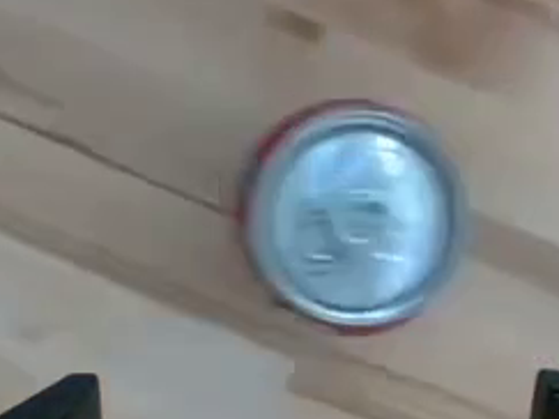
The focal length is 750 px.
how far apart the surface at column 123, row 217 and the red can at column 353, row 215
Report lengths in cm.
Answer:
14.6 cm
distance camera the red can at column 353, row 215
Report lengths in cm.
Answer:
19.2 cm
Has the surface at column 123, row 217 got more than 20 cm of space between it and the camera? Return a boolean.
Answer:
True
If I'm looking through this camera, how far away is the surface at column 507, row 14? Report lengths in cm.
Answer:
31.8 cm
